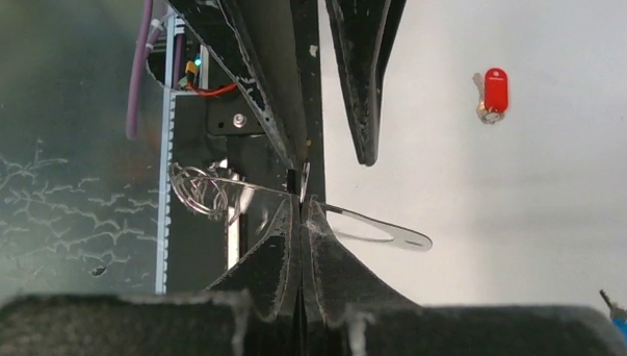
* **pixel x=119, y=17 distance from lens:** 48.7 centimeters
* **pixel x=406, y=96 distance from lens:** 45.4 centimeters
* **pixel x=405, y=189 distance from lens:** 43.5 centimeters
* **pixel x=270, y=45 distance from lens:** 12.4 centimeters
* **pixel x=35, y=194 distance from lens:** 45.1 centimeters
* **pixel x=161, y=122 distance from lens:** 45.9 centimeters
